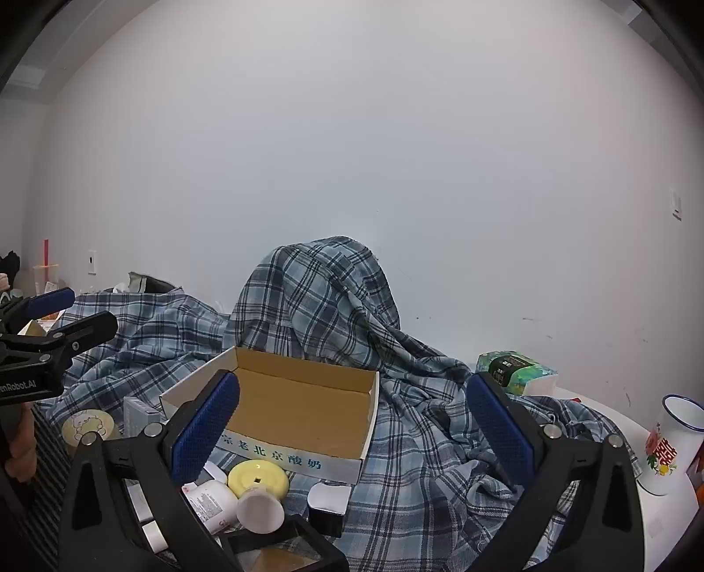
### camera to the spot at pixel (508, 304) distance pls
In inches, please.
Approximately 19.7 in

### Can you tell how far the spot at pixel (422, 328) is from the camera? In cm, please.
Approximately 53.7 cm

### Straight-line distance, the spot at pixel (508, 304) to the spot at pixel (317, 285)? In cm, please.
Approximately 39.6 cm

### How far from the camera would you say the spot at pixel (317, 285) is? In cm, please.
Approximately 40.0 cm

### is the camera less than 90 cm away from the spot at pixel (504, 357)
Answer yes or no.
Yes

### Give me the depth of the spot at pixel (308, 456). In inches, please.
Approximately 8.5 in

